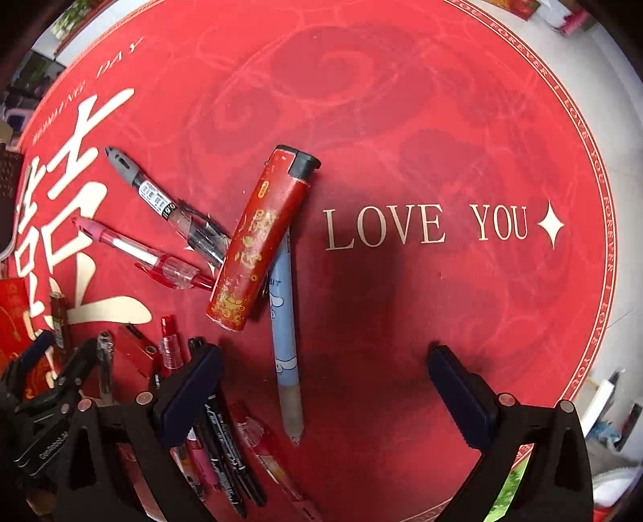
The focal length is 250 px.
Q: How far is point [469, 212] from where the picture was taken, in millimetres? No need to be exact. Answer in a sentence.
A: The distance between the camera and point [469, 212] comes out to 105 mm.
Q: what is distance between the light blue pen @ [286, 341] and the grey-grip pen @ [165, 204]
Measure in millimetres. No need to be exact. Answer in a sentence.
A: The real-world distance between the light blue pen @ [286, 341] and the grey-grip pen @ [165, 204] is approximately 91 mm.
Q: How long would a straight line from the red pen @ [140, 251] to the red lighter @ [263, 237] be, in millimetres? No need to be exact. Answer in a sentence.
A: The red lighter @ [263, 237] lies at a distance from the red pen @ [140, 251] of about 80 mm.
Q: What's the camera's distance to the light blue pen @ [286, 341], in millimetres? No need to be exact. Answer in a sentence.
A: The light blue pen @ [286, 341] appears at a camera distance of 105 mm.
